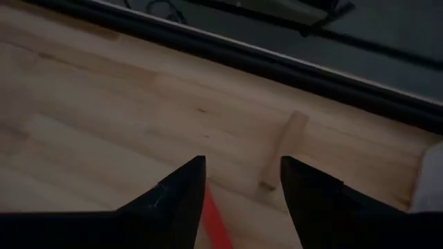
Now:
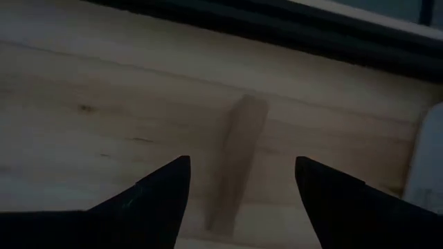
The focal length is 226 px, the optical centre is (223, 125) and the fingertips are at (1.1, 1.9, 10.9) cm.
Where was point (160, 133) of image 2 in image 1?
[239, 130]
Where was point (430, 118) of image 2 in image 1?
[429, 154]
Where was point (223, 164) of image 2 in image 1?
[273, 154]
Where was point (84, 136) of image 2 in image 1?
[197, 125]
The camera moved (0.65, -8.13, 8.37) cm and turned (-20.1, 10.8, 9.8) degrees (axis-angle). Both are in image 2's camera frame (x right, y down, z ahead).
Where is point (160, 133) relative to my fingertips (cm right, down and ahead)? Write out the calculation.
In image 1: (239, 130)
Lens distortion: small
Corrected for the turn = (239, 130) rotated by (20.1, -10.8, -9.8) degrees = (189, 49)
Parallax in y = 49 - 133 = -84 px
Pixels from centre = 49 - 125 = -76 px
Depth = (focal length × move down - pixels from centre × move ahead) / parallax = (226 × (-8.13) - (-76) × 8.37) / (-84) = (-1837.38 - (-636.12)) / (-84) = -1201.26 / (-84) = 14.3 cm
Right of the camera = (x - centre x) × depth / focal length = (160 - 223) × 14.3 / 226 = -4.0 cm
Down from the camera = (y - centre y) × depth / focal length = (133 - 125) × 14.3 / 226 = 0.5 cm
From the fingertips = (right, down, depth) - fingertips = (-4.0, 0.5, 14.3) - (1.1, 1.9, 10.9) = (-5.1, -1.4, 3.4) cm
Is that point where the fingertips would close? no
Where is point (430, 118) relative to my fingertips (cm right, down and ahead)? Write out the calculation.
In image 1: (429, 154)
Lens distortion: small
Corrected for the turn = (429, 154) rotated by (20.1, -10.8, -9.8) degrees = (363, 46)
Parallax in y = 46 - 118 = -72 px
Pixels from centre = 46 - 125 = -79 px
Depth = (focal length × move down - pixels from centre × move ahead) / parallax = (226 × (-8.13) - (-79) × 8.37) / (-72) = (-1837.38 - (-661.23)) / (-72) = -1176.15 / (-72) = 16.3 cm
Right of the camera ≈ 15.1 cm
Down from the camera ≈ -0.5 cm
From the fingertips = (right, down, depth) - fingertips = (15.1, -0.5, 16.3) - (1.1, 1.9, 10.9) = (14.0, -2.4, 5.4) cm
Is that point where the fingertips would close? no
